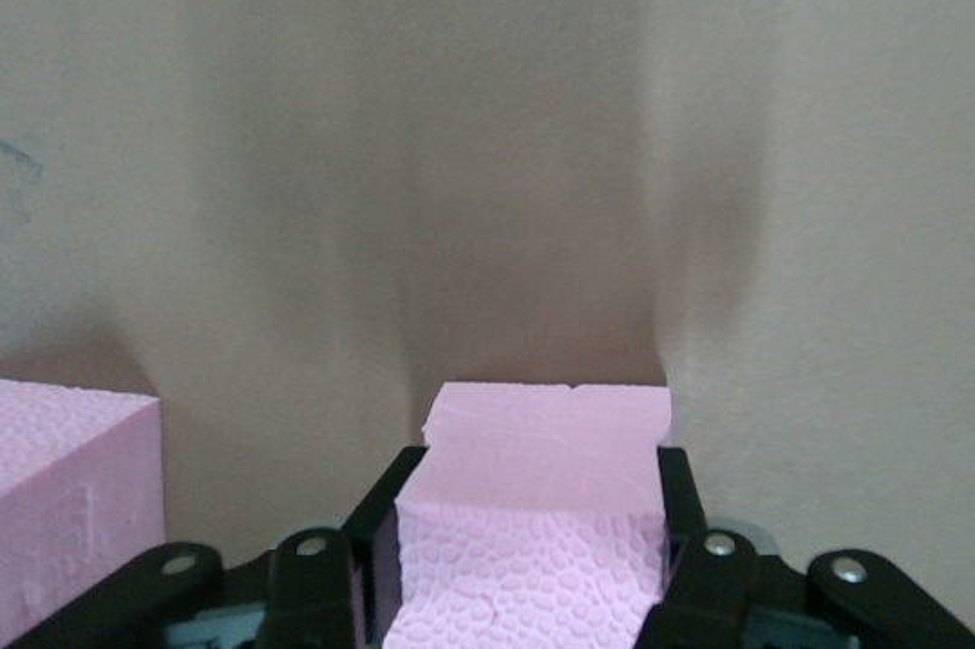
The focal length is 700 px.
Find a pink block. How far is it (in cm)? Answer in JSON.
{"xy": [543, 526], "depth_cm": 12.8}
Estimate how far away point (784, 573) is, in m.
0.12
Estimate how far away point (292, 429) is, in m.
0.19
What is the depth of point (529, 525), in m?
0.13
